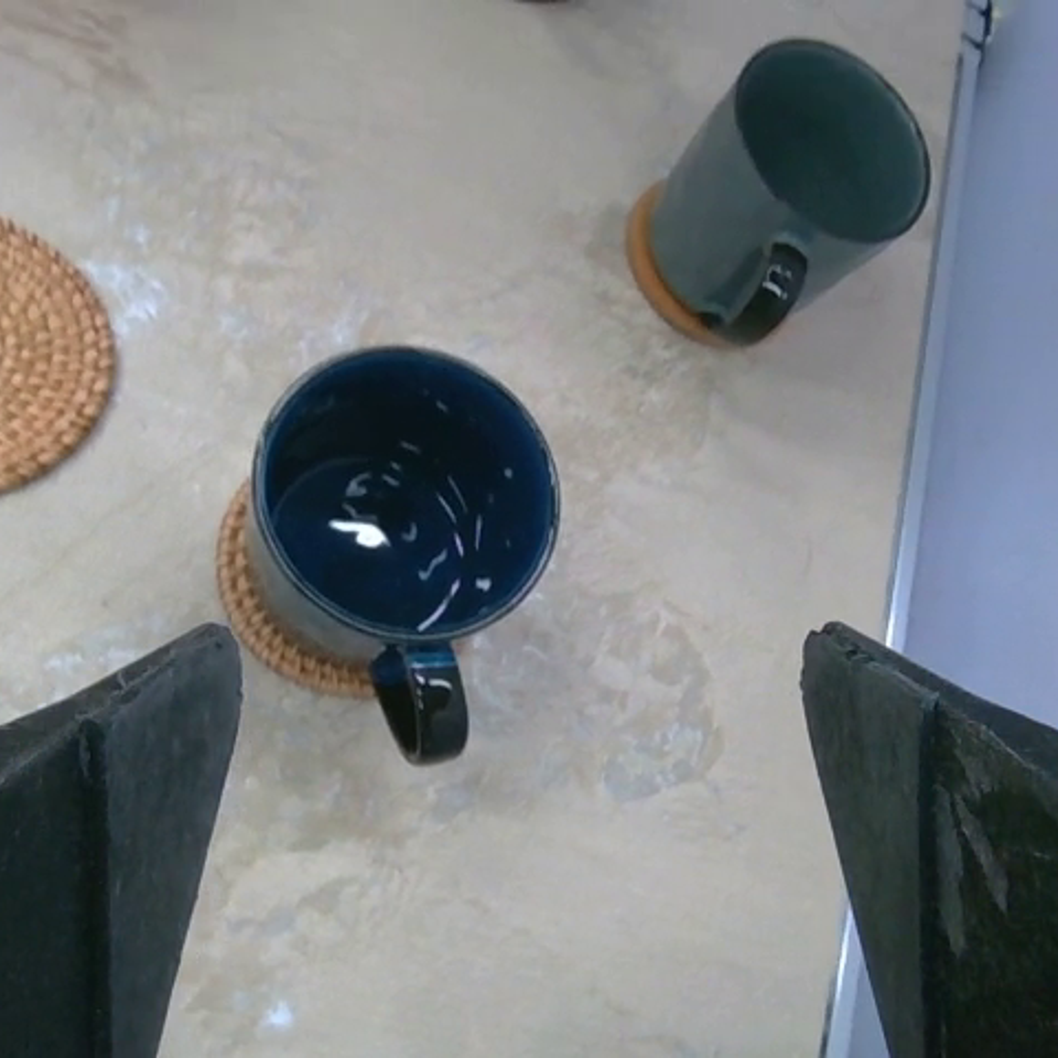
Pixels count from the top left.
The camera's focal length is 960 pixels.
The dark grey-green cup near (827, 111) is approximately 8 cm in width.
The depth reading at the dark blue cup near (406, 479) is 35 cm.
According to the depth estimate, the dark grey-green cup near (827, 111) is 39 cm from the camera.
